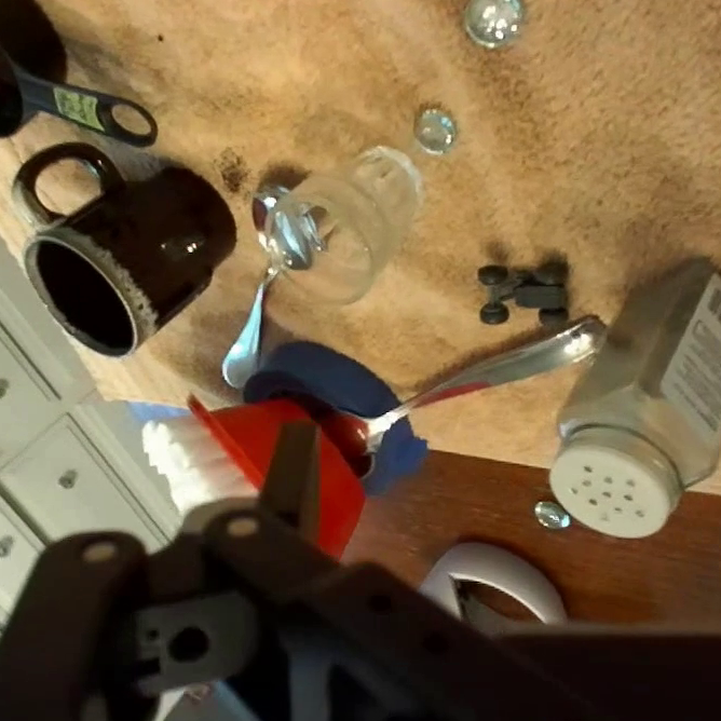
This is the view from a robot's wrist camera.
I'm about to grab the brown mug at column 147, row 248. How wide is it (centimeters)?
10.4

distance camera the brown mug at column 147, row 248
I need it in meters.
0.387

